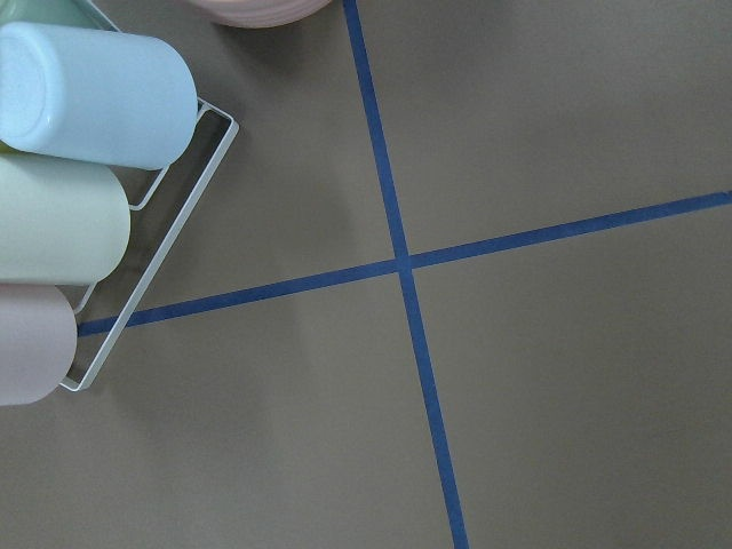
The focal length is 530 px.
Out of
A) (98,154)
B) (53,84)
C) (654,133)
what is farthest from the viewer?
(654,133)

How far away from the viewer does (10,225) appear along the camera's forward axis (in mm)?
248

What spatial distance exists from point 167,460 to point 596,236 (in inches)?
13.65

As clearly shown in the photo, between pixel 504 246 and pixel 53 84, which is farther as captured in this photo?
pixel 504 246

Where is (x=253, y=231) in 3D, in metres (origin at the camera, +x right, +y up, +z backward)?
(-0.083, 0.034, -0.390)

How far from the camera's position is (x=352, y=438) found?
14.90 inches

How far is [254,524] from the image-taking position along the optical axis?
1.240 feet

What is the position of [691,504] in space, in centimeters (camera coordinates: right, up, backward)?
(22.4, -15.7, -36.6)

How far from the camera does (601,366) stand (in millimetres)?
374

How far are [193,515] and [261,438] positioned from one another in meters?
0.07

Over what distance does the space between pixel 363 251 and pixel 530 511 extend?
21.7 cm

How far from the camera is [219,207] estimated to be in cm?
39.2

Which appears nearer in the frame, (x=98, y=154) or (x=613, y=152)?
(x=98, y=154)

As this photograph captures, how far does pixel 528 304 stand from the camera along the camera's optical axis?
378 millimetres

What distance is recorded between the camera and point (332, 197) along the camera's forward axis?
389mm

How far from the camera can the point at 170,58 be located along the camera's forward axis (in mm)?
289

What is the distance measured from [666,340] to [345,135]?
0.27 meters

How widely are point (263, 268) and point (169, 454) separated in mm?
150

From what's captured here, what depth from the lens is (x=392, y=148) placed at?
389 millimetres

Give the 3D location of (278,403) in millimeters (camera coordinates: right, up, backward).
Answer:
(-63, -90, -382)

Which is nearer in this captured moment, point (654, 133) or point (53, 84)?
point (53, 84)

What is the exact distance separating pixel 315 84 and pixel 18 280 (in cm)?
23.6

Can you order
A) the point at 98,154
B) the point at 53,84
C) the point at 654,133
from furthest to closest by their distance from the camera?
1. the point at 654,133
2. the point at 98,154
3. the point at 53,84
